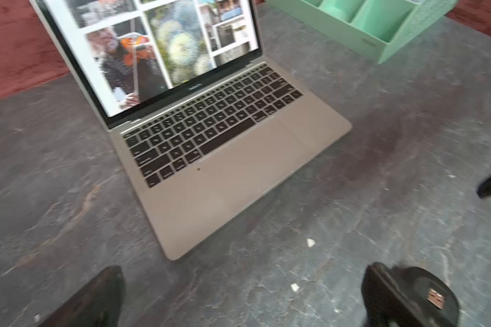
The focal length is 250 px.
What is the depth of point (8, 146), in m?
0.375
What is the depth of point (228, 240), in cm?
29.0
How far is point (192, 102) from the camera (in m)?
0.416
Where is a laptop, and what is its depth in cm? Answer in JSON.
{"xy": [143, 5], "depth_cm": 35.3}
